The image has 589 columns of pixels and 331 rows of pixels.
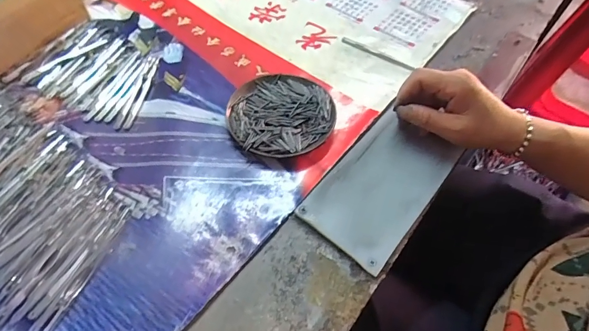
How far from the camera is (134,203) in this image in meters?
0.361

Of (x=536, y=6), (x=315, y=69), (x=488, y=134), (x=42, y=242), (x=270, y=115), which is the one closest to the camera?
(x=42, y=242)

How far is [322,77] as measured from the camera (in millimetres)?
461

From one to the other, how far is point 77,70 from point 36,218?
0.210 metres

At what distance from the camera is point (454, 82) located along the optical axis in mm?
351

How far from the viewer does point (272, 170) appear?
38.8 centimetres

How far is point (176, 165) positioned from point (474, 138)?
11.79 inches

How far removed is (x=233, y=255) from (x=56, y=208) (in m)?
0.162

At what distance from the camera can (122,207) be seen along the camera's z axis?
1.176 ft

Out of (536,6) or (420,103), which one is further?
(536,6)

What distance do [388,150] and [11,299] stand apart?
36.0cm

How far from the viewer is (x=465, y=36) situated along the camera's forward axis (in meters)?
0.504

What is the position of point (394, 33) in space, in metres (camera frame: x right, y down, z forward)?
(0.137, -0.180, 0.508)

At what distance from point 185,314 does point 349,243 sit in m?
0.152

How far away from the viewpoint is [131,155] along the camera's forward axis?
395 mm

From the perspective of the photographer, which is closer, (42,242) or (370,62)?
(42,242)

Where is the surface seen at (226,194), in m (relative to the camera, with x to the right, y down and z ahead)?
(-0.067, 0.029, 0.370)

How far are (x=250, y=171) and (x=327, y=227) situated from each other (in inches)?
3.94

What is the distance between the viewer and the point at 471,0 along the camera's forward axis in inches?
21.76

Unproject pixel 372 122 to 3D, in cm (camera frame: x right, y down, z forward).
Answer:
(8.7, -4.9, 41.9)

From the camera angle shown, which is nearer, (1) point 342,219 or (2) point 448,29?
(1) point 342,219

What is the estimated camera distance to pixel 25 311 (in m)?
0.294

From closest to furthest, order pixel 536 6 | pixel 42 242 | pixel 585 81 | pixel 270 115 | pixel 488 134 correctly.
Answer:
pixel 42 242, pixel 488 134, pixel 270 115, pixel 536 6, pixel 585 81
